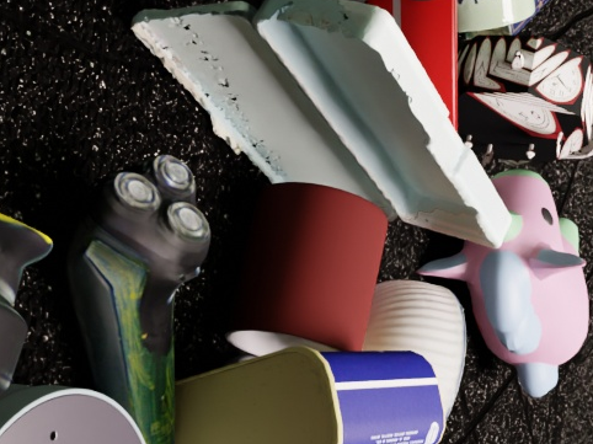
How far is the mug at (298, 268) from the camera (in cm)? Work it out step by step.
Edges: (293, 182), (254, 352)
Actual size ≈ 9.6 cm
Apparent size = √((293 - 254)² + (352 - 182)²) = 174 px
Focal length ≈ 1130 px
Distance = focal length · actual size / apparent size = 1130 · 9.6 / 174 = 62.3 cm
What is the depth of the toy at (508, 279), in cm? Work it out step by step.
Edges: (432, 260), (550, 391)
Actual size ≈ 13.9 cm
Apparent size = √((550 - 432)² + (391 - 260)²) = 176 px
Distance = focal length · actual size / apparent size = 1130 · 13.9 / 176 = 89.2 cm
